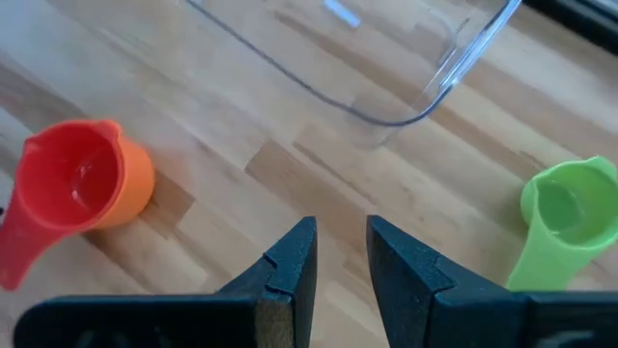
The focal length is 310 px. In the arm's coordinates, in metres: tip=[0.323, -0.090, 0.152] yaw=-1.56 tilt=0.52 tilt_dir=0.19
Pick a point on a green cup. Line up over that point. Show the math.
Green cup: pixel (566, 213)
Going straight down, the gripper lands at: (346, 225)
Error right in the image ≈ 0.183 m
Error up in the image ≈ 0.010 m
Image right, in the arm's axes = (cos(yaw), sin(yaw)) = (cos(-1.56), sin(-1.56)) = (0.011, -1.000)
Image up, in the arm's axes = (-sin(yaw), cos(yaw)) = (1.000, 0.011)
Move = error right * image right + error up * image up = 0.183 * (0.011, -1.000) + 0.010 * (1.000, 0.011) = (0.012, -0.183) m
New position = tip + move = (0.323, -0.090) + (0.012, -0.183) = (0.335, -0.273) m
Distance to move = sqrt(0.012^2 + (-0.183)^2) = 0.183 m
Lined up before moving (within 0.02 m)? 0.183 >= 0.02, so no
